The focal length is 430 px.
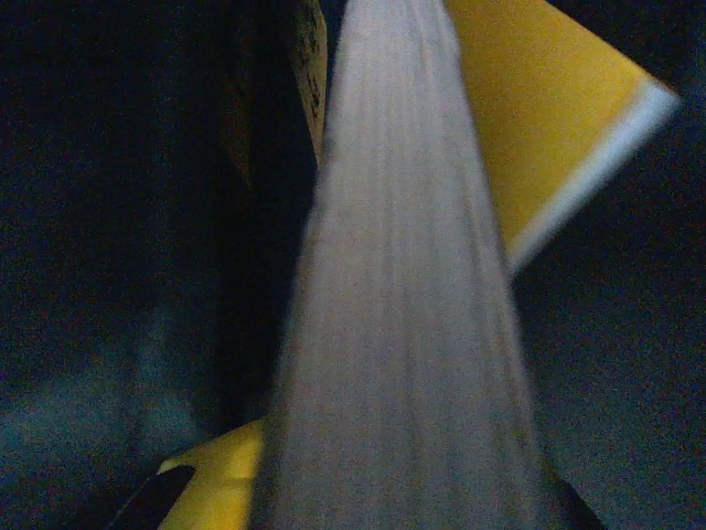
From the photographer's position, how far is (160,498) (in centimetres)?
5.6
